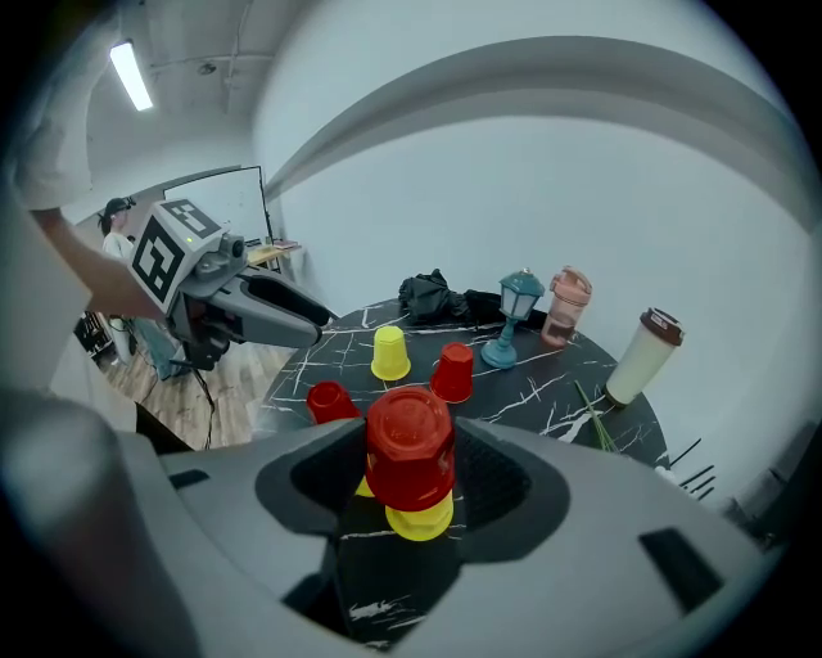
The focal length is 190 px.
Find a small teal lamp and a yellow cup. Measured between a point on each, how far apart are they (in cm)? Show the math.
Small teal lamp: at (523, 288), depth ≈ 28.0 cm
Yellow cup: at (389, 364), depth ≈ 32.7 cm
Gap across the image ≈ 24.9 cm
Depth gap = 32.7 − 28.0 = 4.7 cm
Straight-line distance = √(gap across the image² + depth gap²) = √(24.9² + 4.7²) = 25.3 cm
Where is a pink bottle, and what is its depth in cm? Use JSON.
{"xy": [572, 288], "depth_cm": 35.7}
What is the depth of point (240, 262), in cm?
16.0
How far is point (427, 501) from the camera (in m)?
0.11
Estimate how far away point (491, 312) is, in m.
0.49
